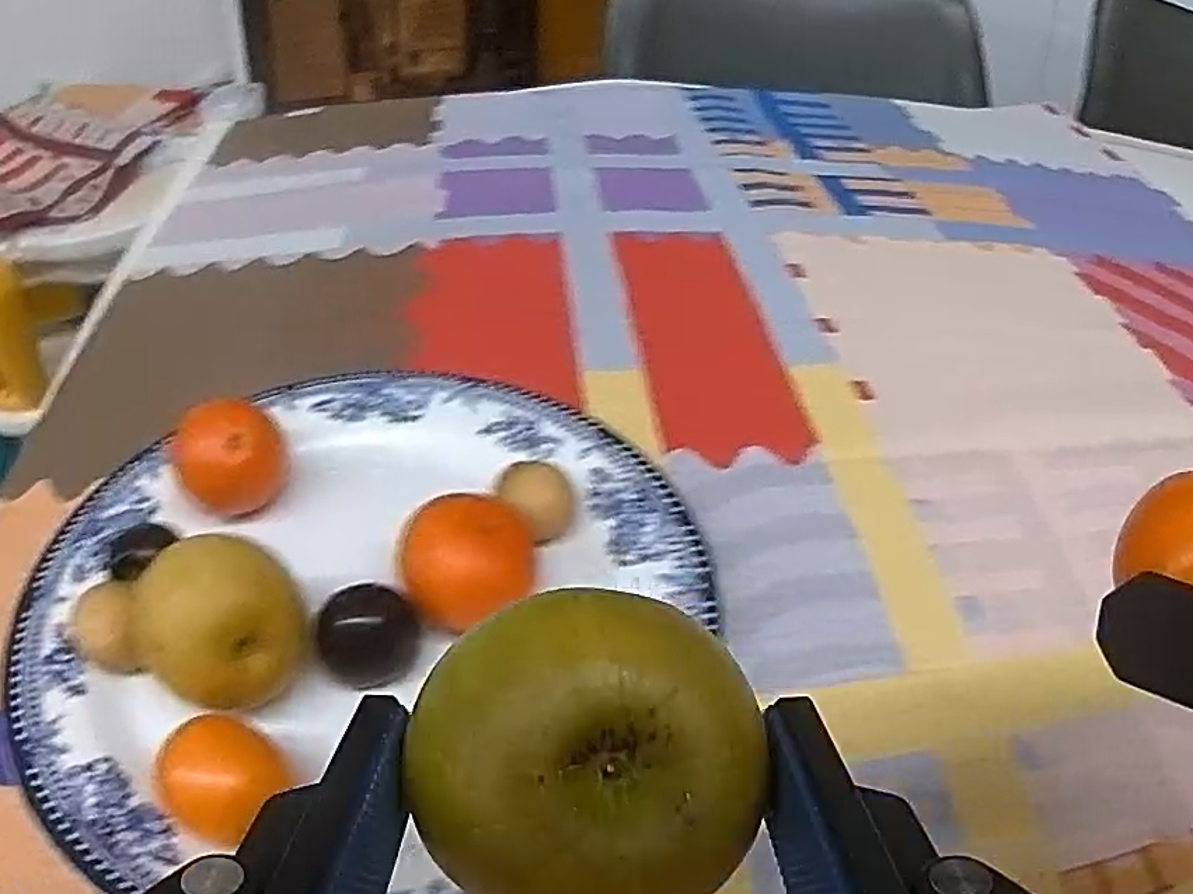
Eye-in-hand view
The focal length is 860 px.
**Question:** As a diptych made by cutting this image in two, which panel omits the dark plum, left or right?
**Answer:** right

**Question:** To push the yellow pear closer to the green apple, which way in the camera image should the gripper shove it, left or right?
**Answer:** right

**Question:** Sorting objects by depth in ascending order, with depth measured from the camera, which comes last, the dark plum or the green apple?
**Answer:** the dark plum

**Question:** Would pushing the dark plum away from the green apple send it rightward in this image?
**Answer:** no

**Question:** Which would a tape measure from the camera show a bigger reading for, the green apple or the yellow pear?
**Answer:** the yellow pear

